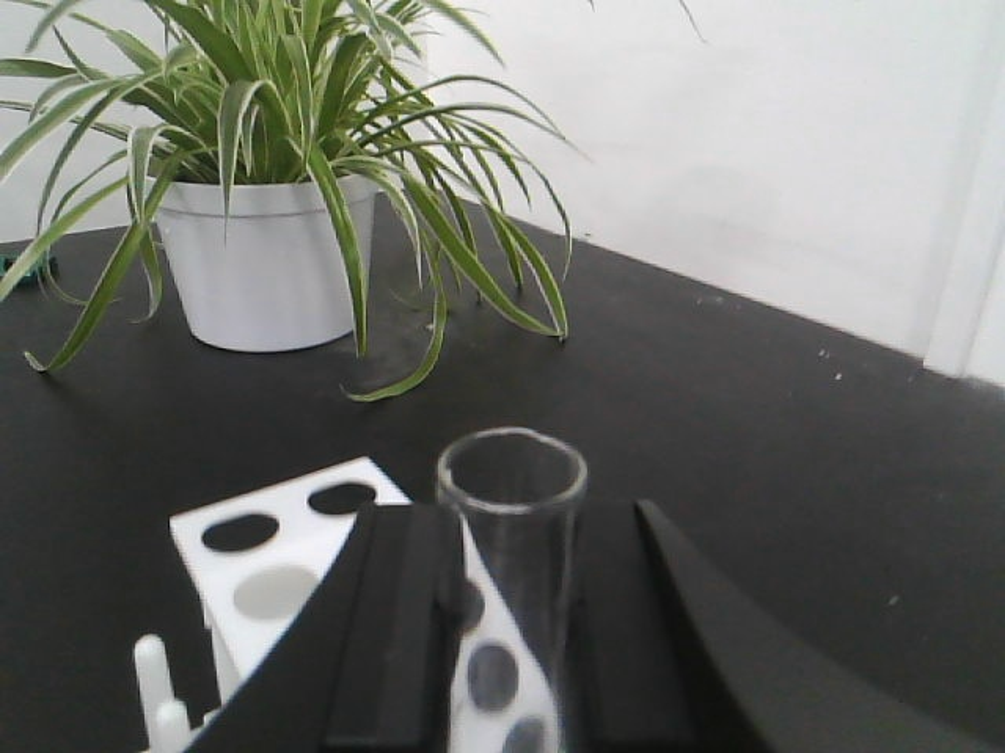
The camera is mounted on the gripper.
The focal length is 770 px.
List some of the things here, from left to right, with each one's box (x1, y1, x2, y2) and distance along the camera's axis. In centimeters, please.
white plant pot: [157, 176, 375, 351]; 56.0 cm
white block with holes: [170, 458, 410, 701]; 23.7 cm

